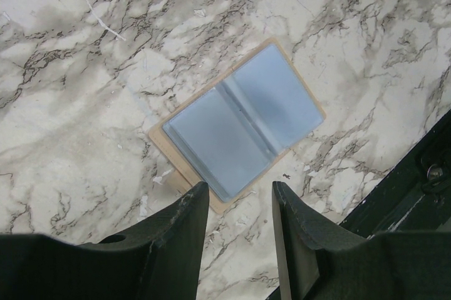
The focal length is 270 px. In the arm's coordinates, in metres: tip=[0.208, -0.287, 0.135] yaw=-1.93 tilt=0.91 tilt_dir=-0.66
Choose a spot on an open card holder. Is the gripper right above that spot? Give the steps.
Open card holder: at (240, 128)
Going straight down, the gripper lands at: (203, 171)
Gap right in the image: about 0.035 m
Gap up in the image: about 0.041 m
Image right, in the arm's axes = (cos(yaw), sin(yaw)) = (cos(-1.93), sin(-1.93)) = (-0.352, -0.936)
Image up, in the arm's axes = (-sin(yaw), cos(yaw)) = (0.936, -0.352)
Move = gap right * image right + gap up * image up = 0.035 * (-0.352, -0.936) + 0.041 * (0.936, -0.352) = (0.026, -0.047) m
New position = tip + move = (0.208, -0.287) + (0.026, -0.047) = (0.234, -0.334) m
Length of the move = sqrt(0.026^2 + (-0.047)^2) = 0.054 m
Lined up (within 0.02 m)? 0.054 >= 0.02, so no
